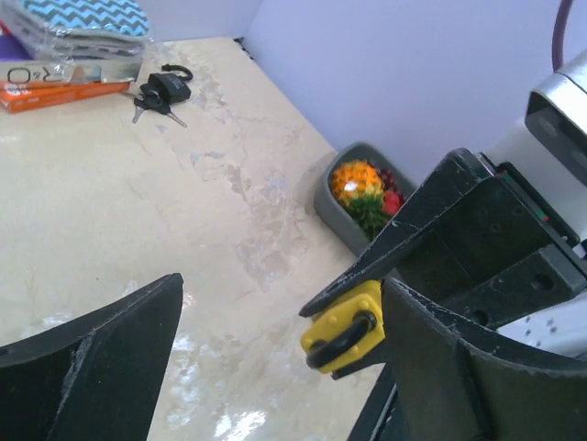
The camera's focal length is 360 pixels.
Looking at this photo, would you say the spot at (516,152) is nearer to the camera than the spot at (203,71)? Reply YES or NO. YES
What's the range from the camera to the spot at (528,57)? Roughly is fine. about 600 mm
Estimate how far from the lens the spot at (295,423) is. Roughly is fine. about 445 mm
